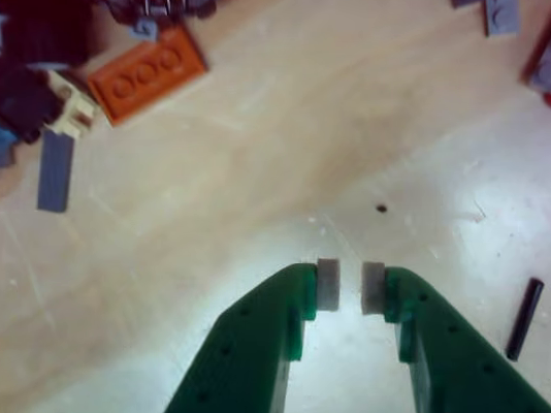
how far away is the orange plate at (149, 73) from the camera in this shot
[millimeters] about 186 mm
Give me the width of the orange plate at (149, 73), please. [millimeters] about 29 mm
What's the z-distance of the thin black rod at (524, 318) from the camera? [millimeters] about 182 mm
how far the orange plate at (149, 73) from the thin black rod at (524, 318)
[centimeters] about 22.9 cm
